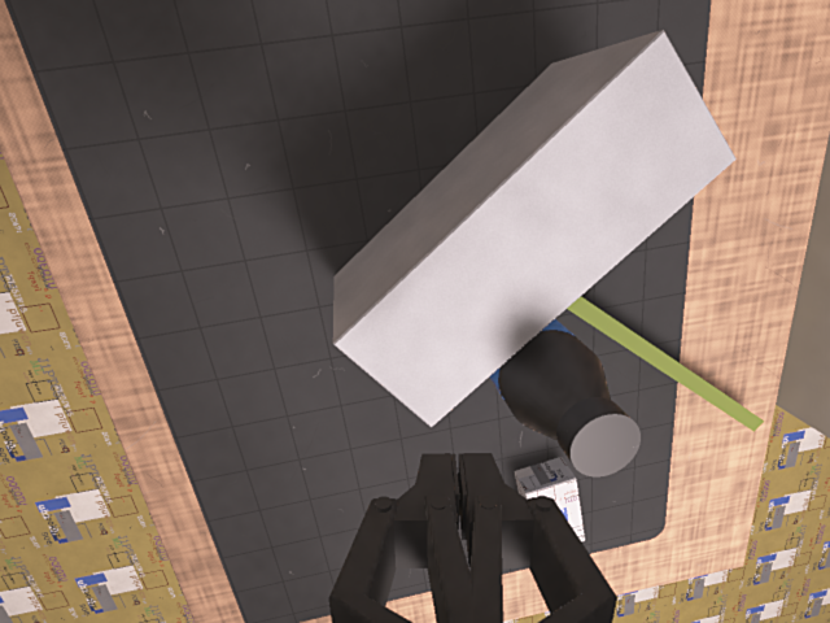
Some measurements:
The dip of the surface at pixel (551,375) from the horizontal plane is 68°.
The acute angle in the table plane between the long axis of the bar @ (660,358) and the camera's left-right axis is 34°.
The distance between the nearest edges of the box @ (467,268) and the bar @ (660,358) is 1.9 inches.
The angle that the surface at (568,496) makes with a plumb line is 90°.
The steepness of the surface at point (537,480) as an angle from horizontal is 90°.
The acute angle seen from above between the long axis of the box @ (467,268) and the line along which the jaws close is 42°.
